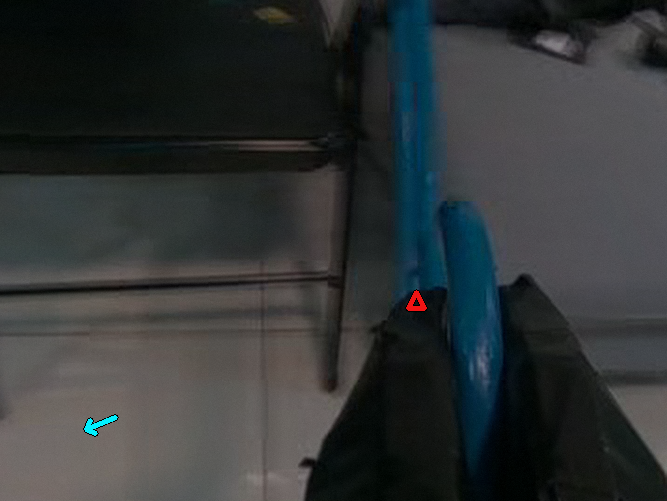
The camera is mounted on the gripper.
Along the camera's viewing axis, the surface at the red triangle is 9.0 centimeters out.
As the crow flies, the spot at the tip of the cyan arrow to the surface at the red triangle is 88.1 centimeters.
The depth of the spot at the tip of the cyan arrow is 89.6 centimeters.
